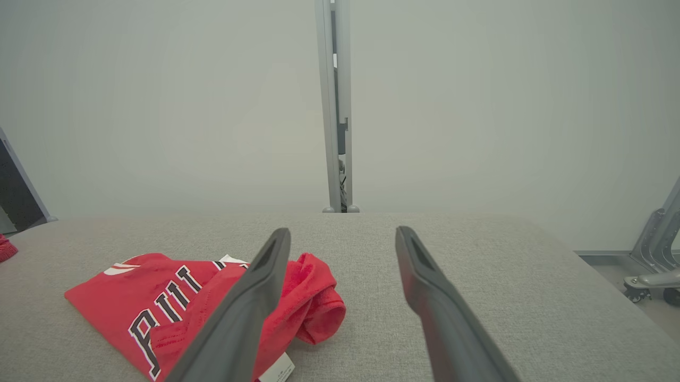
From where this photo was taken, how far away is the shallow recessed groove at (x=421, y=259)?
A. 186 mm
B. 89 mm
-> B.
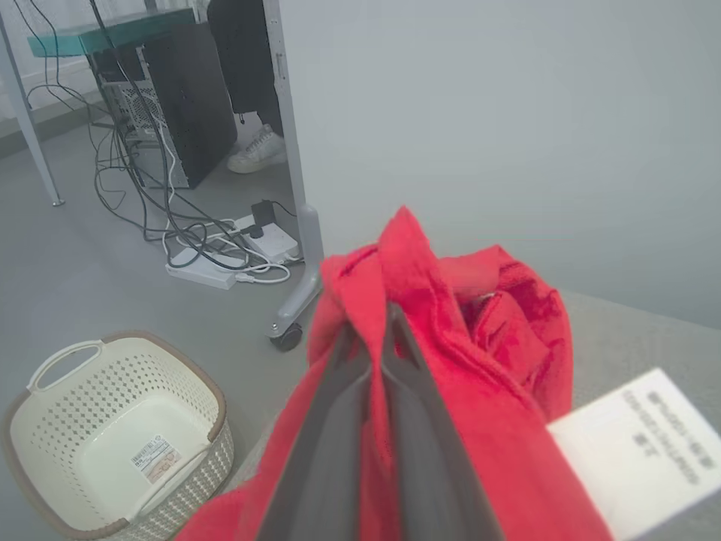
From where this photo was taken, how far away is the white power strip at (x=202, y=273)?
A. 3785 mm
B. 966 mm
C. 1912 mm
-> B.
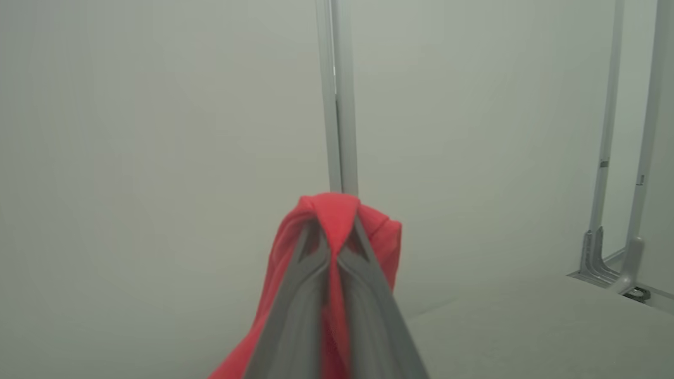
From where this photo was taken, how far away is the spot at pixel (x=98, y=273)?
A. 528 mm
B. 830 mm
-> A.
